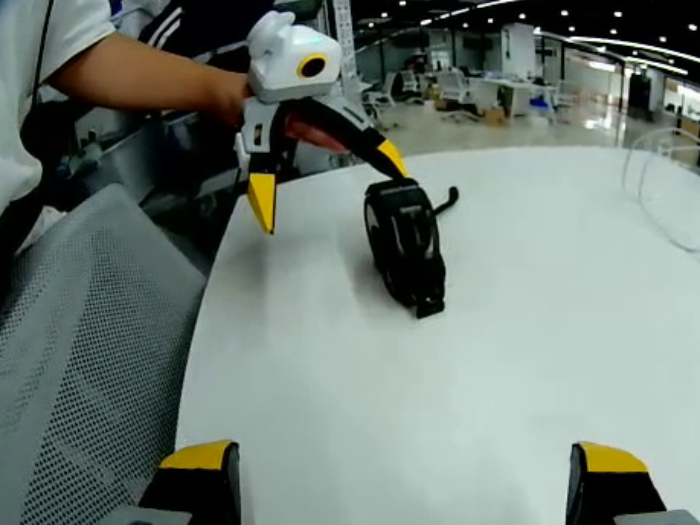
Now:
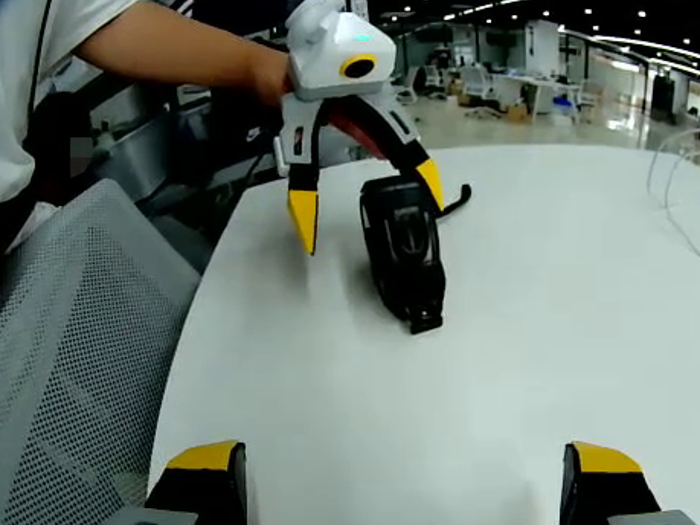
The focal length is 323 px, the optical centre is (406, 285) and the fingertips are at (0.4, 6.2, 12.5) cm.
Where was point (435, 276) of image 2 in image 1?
[436, 267]
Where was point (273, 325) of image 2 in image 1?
[280, 322]
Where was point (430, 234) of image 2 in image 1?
[432, 229]
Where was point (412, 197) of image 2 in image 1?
[415, 197]
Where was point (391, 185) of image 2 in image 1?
[393, 187]
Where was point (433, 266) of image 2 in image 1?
[434, 257]
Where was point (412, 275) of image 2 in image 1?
[415, 266]
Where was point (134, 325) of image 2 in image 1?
[145, 325]
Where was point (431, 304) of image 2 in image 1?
[434, 291]
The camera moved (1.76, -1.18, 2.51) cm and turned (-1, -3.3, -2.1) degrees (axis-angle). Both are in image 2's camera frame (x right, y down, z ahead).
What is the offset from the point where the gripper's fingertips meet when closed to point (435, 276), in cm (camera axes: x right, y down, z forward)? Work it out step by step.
Match in image 1: (436, 267)
Lens distortion: small
Corrected for the turn = (436, 267) rotated by (1, 3.3, 2.1) degrees = (456, 263)
Parallax in x = 456 - 435 = 21 px
Pixels from centre = 456 - 406 = 50 px
Depth = (focal length × move right - pixels from centre × move ahead) / parallax = (323 × 1.76 - 50 × 2.51) / 21 = (568.48 - 125.5) / 21 = 442.98 / 21 = 21.1 cm
Right of the camera = (x - centre x) × depth / focal length = (435 - 406) × 21.1 / 323 = 1.9 cm
Down from the camera = (y - centre y) × depth / focal length = (276 - 285) × 21.1 / 323 = -0.6 cm
From the fingertips = (right, down, depth) - fingertips = (1.9, -0.6, 21.1) - (0.4, 6.2, 12.5) = (1.5, -6.8, 8.6) cm
Between the fingers? no
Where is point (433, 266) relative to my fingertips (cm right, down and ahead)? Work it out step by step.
Match in image 1: (434, 257)
Lens distortion: small
Corrected for the turn = (434, 257) rotated by (1, 3.3, 2.1) degrees = (454, 252)
Parallax in x = 454 - 433 = 21 px
Pixels from centre = 454 - 406 = 48 px
Depth = (focal length × move right - pixels from centre × move ahead) / parallax = (323 × 1.76 - 48 × 2.51) / 21 = (568.48 - 120.48) / 21 = 448 / 21 = 21.3 cm
Right of the camera = (x - centre x) × depth / focal length = (433 - 406) × 21.3 / 323 = 1.8 cm
Down from the camera = (y - centre y) × depth / focal length = (266 - 285) × 21.3 / 323 = -1.3 cm
From the fingertips = (right, down, depth) - fingertips = (1.8, -1.3, 21.3) - (0.4, 6.2, 12.5) = (1.4, -7.5, 8.8) cm
Between the fingers? no
